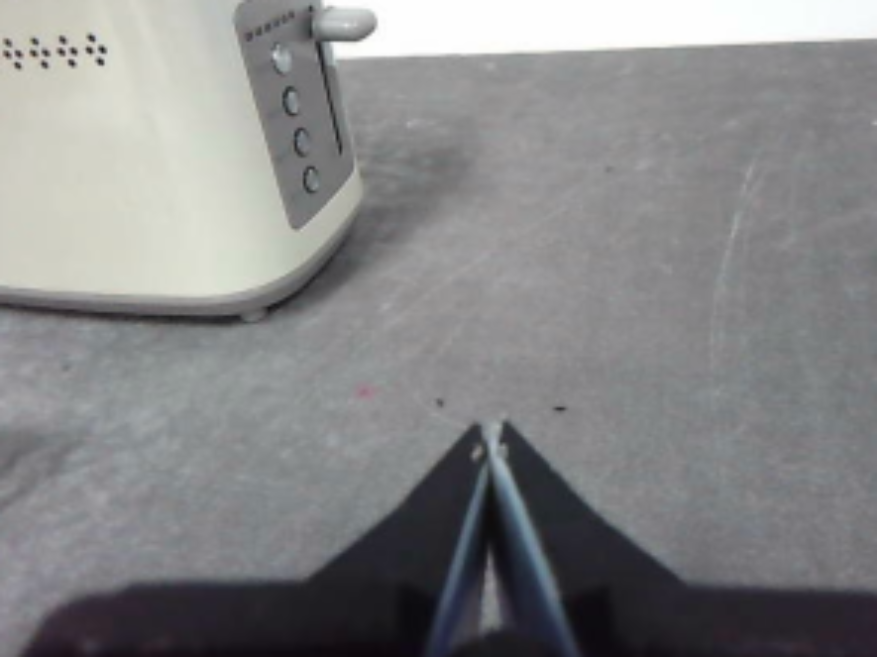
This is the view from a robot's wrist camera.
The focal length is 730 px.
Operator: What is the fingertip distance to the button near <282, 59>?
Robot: 28.4 cm
